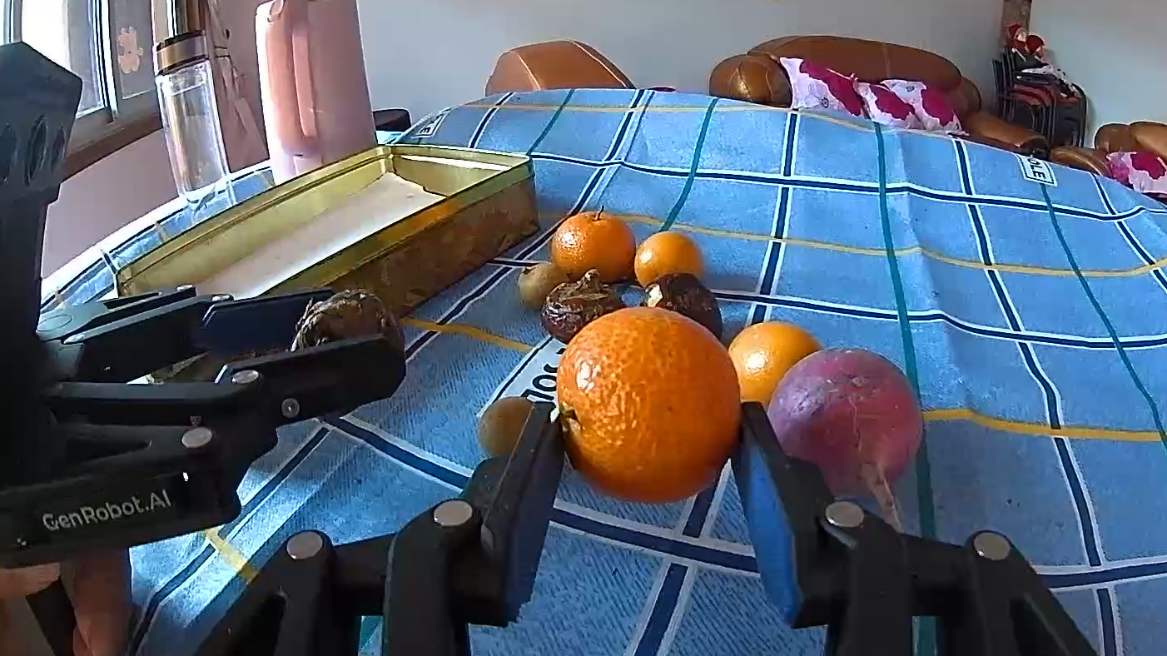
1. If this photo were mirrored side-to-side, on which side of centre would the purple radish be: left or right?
left
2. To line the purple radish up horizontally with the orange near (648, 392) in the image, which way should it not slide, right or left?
right
